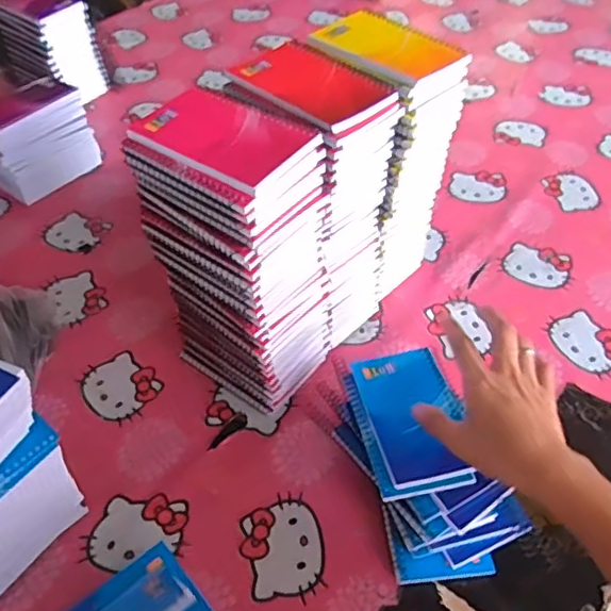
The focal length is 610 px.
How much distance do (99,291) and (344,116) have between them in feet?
1.378

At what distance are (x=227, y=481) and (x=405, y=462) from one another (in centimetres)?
17.6

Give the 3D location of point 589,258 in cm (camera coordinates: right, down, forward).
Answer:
(36.4, -6.1, 78.8)

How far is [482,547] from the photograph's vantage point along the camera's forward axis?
525 millimetres

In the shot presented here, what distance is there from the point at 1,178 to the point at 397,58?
62.5cm

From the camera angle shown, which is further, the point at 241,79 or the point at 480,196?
the point at 480,196

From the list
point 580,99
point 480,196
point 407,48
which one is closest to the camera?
point 407,48

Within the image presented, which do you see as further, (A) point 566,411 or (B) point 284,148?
(A) point 566,411

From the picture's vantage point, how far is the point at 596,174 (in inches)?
35.65

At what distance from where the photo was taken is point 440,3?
53.86 inches

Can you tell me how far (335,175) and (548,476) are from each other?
0.278 metres

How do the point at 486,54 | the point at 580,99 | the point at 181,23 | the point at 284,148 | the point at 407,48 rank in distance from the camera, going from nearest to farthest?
the point at 284,148 → the point at 407,48 → the point at 580,99 → the point at 486,54 → the point at 181,23

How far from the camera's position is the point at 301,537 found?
553 mm

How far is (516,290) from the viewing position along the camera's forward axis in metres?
0.757

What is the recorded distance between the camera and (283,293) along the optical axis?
528 mm

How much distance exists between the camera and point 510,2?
134.0 cm

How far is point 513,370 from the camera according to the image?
49.1cm

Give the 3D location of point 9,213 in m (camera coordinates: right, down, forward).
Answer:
(-0.422, -0.131, 0.876)

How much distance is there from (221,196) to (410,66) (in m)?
0.242

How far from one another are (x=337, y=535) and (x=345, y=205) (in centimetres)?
29.7

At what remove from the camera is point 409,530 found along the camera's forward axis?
51.8cm

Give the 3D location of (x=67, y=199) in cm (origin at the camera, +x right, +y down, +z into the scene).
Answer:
(-34.2, -15.2, 88.5)

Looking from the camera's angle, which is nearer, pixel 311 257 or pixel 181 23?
pixel 311 257
